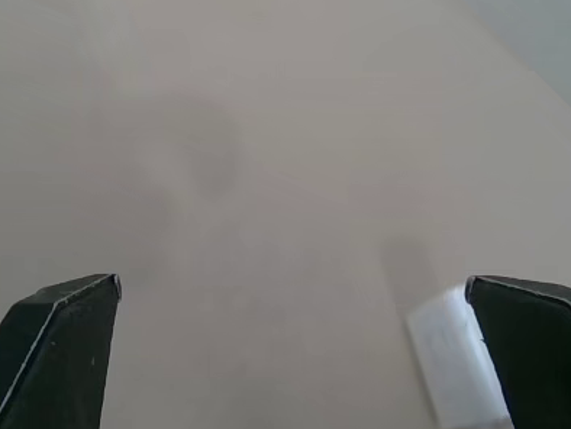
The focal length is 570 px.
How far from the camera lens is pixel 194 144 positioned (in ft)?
0.778

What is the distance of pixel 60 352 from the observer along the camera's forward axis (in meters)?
0.071

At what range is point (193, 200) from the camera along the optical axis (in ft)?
0.731

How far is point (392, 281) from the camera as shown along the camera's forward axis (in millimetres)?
238

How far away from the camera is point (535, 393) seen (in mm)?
84

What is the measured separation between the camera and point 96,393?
0.088 m

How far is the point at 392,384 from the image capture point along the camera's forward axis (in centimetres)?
21.1

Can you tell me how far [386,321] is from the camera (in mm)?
227

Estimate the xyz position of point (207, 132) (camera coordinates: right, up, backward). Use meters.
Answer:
(-0.033, 0.035, -0.242)

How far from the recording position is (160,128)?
23.5 centimetres

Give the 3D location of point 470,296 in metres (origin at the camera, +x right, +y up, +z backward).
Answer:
(0.033, -0.015, -0.105)

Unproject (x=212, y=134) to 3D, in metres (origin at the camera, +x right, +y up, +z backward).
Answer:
(-0.031, 0.034, -0.243)
